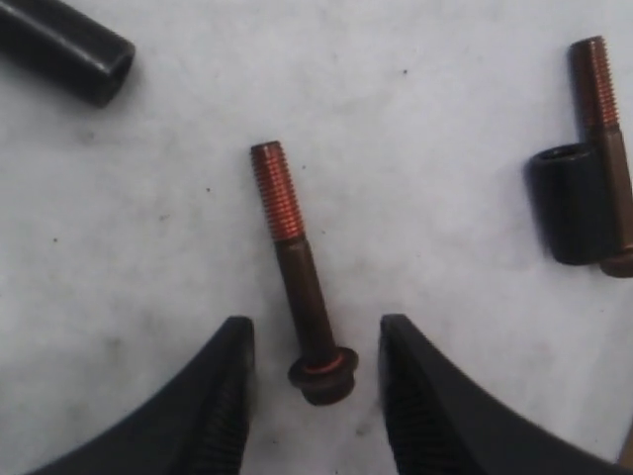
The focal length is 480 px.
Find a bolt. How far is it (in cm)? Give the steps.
Pixel: (302, 287)
Opposite edges: (289, 170), (329, 403)
Size in the image = √((329 - 289)² + (403 - 170)²) = 236 px
Real size ≈ 6.5 cm
Depth = focal length × real size / size in the image = 480 × 6.5 / 236 = 13.2 cm
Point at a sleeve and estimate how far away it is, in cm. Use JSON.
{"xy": [64, 45], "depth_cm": 10.7}
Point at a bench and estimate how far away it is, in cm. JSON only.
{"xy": [445, 99], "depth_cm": 14.4}
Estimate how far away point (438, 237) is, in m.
0.151
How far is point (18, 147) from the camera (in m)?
0.121
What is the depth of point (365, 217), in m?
0.144
